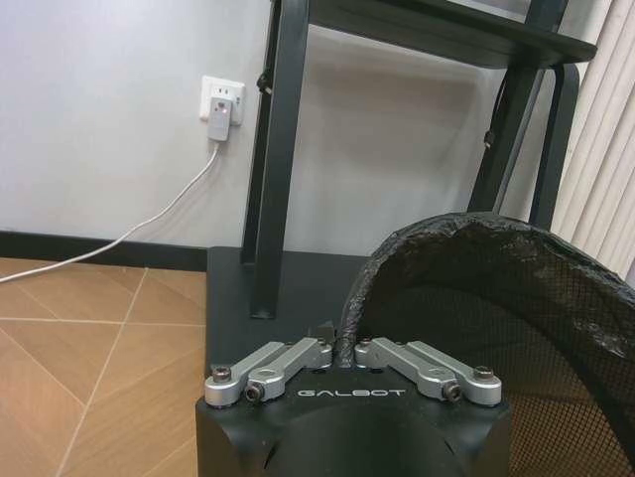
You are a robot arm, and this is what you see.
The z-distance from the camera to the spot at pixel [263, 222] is 23.5 inches.
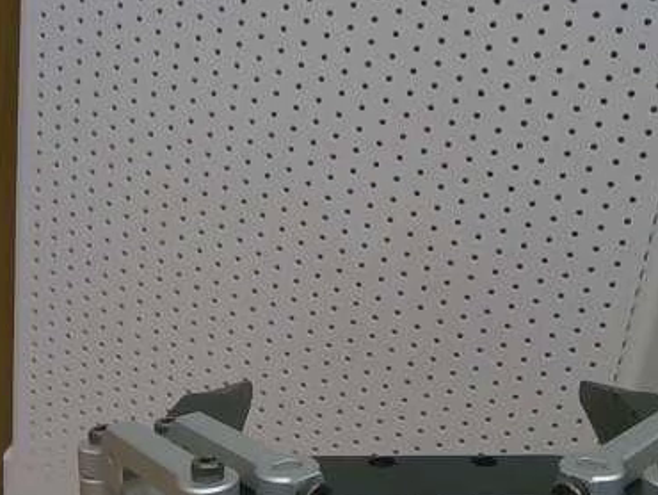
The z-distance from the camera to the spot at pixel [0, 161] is 27.1 inches.
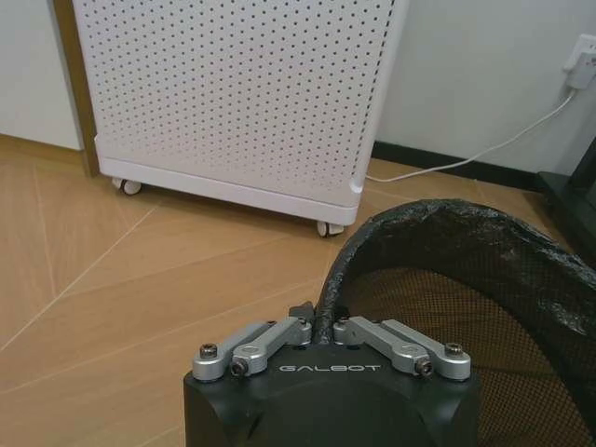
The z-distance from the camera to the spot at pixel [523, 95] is 39.9 inches.
